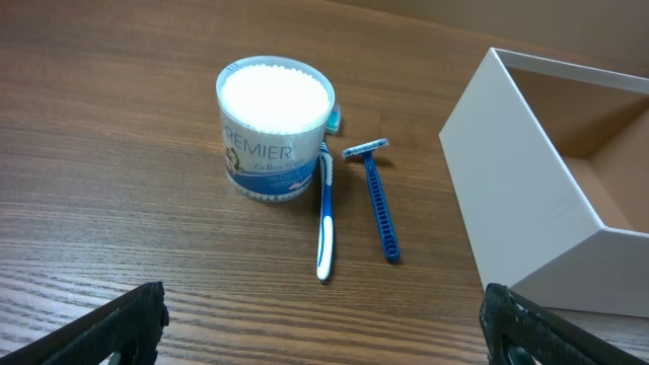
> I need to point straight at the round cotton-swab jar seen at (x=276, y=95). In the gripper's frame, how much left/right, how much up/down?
left 3.3 centimeters / up 2.8 centimeters
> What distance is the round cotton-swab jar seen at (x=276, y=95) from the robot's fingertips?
15.9 centimeters
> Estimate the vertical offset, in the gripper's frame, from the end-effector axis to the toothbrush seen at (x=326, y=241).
down 6.8 centimeters
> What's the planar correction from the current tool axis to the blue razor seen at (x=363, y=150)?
right 3.4 centimeters / down 3.2 centimeters
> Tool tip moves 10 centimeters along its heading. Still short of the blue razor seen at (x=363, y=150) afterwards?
yep
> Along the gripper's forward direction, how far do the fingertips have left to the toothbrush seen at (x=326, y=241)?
12.1 centimeters
